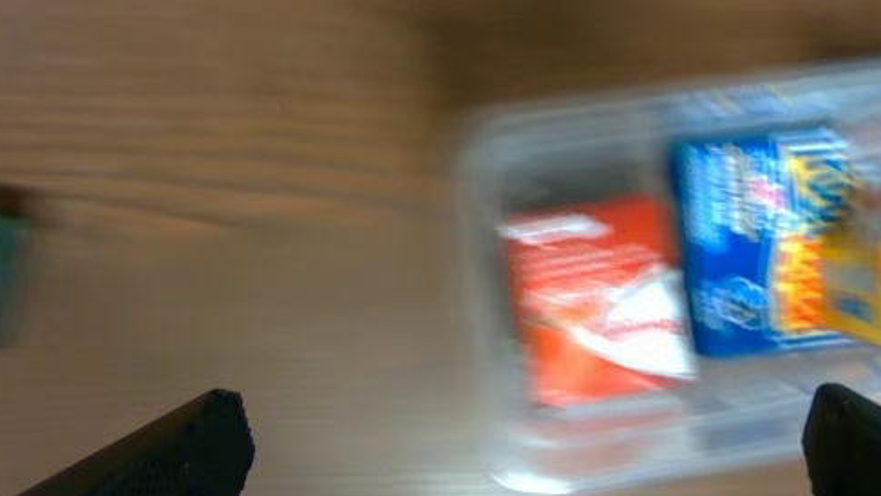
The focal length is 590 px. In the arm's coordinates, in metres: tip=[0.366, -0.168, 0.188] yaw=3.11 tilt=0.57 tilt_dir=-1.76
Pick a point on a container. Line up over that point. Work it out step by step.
Container: pixel (482, 247)
Where the gripper would land: (469, 318)
Gap right in the picture ≈ 0.006 m
Gap up in the picture ≈ 0.035 m
Picture right, in the arm's axes = (cos(yaw), sin(yaw)) = (cos(3.11), sin(3.11)) = (-1.000, 0.032)
Picture up, in the arm's axes = (-sin(yaw), cos(yaw)) = (-0.032, -1.000)
Move = gap right × picture right + gap up × picture up = 0.006 × (-1.000, 0.032) + 0.035 × (-0.032, -1.000) = (-0.007, -0.035) m
Target = tip + move = (0.366, -0.168) + (-0.007, -0.035) = (0.359, -0.203) m
Distance to move = √((-0.007)² + (-0.035)²) = 0.036 m
Already lined up (within 0.02 m)? 0.036 ≥ 0.02, so no
